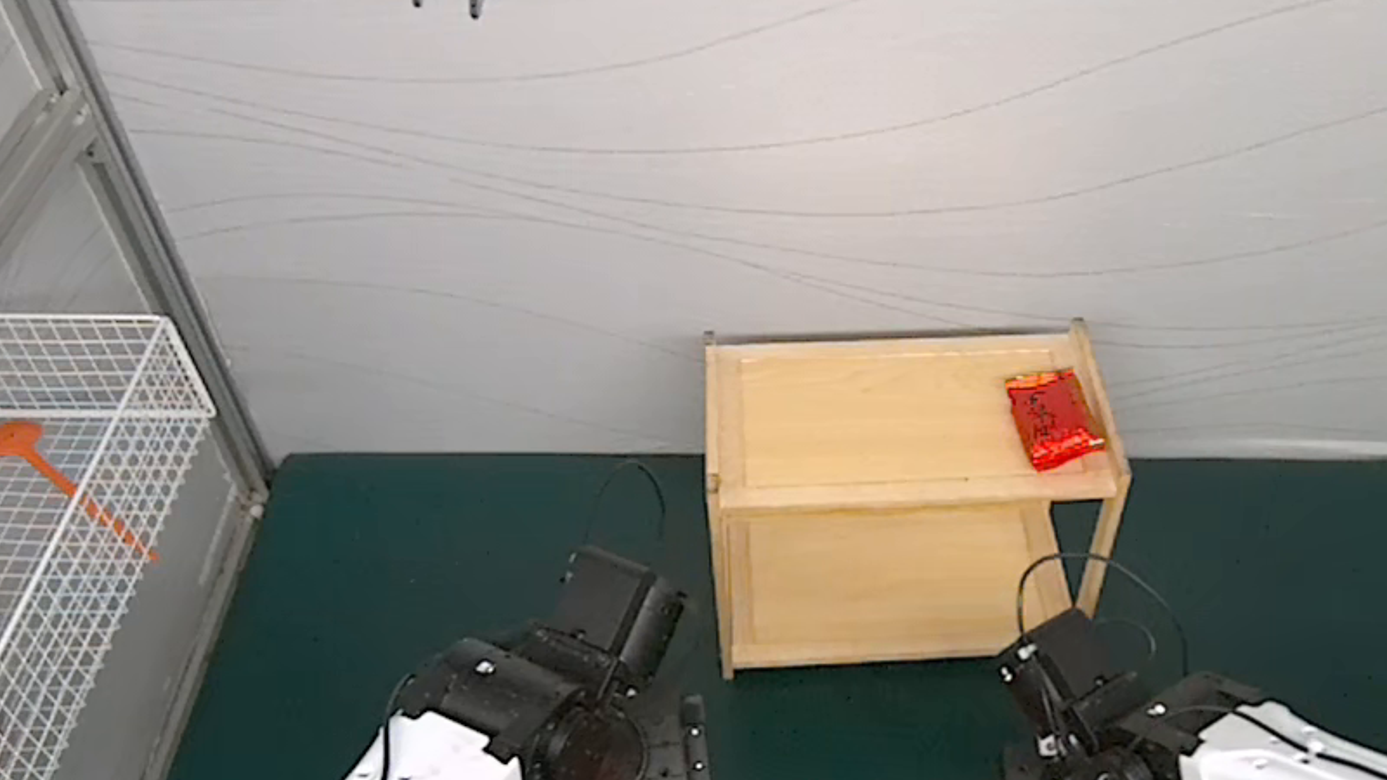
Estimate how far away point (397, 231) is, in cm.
106.6
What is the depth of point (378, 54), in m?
0.949
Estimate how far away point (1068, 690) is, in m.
0.728
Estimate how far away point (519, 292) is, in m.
1.100
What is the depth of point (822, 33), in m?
0.938
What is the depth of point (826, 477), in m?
0.937
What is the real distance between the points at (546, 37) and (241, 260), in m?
0.355
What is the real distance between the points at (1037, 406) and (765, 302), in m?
0.293
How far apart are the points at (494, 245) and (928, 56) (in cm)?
39.5
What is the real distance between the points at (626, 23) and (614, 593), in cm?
50.5
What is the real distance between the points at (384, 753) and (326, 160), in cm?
66.1
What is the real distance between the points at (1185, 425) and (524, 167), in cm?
64.7
